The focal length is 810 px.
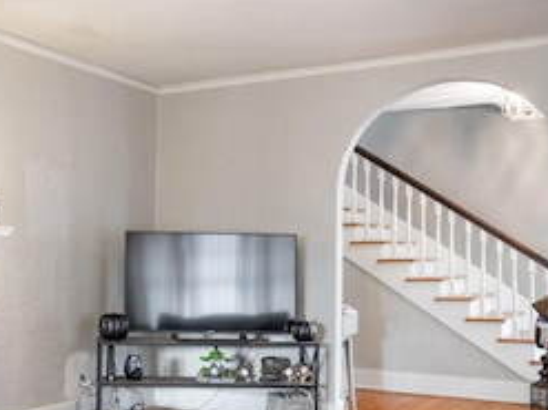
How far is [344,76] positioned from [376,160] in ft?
7.56

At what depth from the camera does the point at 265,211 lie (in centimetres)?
605

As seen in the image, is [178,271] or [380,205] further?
[380,205]

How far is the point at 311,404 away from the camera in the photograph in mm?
5569

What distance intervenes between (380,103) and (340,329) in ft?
5.16

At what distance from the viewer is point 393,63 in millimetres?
5679

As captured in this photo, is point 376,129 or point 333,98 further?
point 376,129

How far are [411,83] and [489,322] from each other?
262 centimetres

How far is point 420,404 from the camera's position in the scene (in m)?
6.86

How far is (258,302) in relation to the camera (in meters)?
5.65

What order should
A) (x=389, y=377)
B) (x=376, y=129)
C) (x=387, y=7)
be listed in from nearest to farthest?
(x=387, y=7), (x=389, y=377), (x=376, y=129)

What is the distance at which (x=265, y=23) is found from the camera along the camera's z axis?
15.7 feet

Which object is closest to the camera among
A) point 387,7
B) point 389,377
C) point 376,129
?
point 387,7

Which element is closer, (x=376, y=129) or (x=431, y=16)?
(x=431, y=16)

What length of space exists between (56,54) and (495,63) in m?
2.75

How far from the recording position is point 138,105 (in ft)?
20.3

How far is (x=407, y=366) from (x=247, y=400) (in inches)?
87.3

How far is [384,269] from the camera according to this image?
7732 millimetres

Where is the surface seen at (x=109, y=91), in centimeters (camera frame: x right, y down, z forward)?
(-118, -82, 581)

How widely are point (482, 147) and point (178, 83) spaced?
3625 mm

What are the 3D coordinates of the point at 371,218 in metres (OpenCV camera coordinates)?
(0.88, 0.14, 7.95)

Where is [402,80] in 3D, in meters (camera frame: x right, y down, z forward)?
(0.80, -0.80, 5.66)

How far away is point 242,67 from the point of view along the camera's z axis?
5.84 meters
